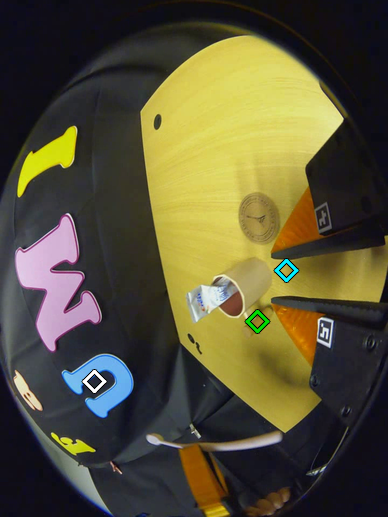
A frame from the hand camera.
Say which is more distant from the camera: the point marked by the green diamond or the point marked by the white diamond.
The point marked by the white diamond.
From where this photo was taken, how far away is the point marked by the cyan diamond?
Approx. 10.0 inches.
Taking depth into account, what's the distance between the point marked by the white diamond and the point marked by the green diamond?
Approx. 26.5 inches.
